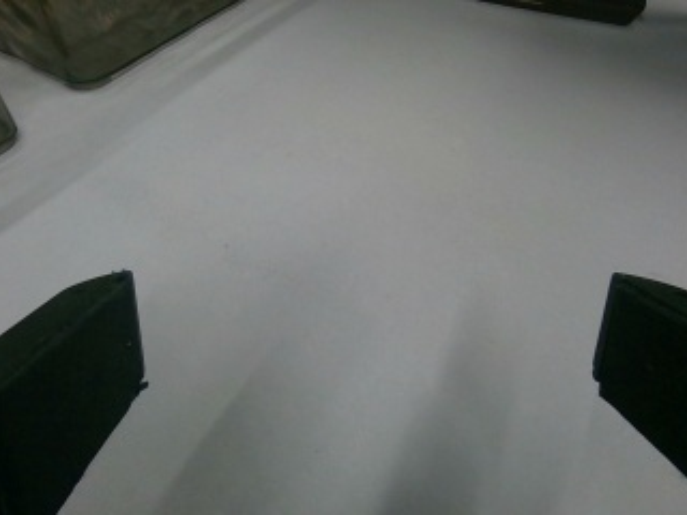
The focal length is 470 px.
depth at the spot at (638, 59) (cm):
27.4
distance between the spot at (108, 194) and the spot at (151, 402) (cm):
8.1
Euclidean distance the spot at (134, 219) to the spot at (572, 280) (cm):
15.4
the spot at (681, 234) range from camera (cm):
18.7
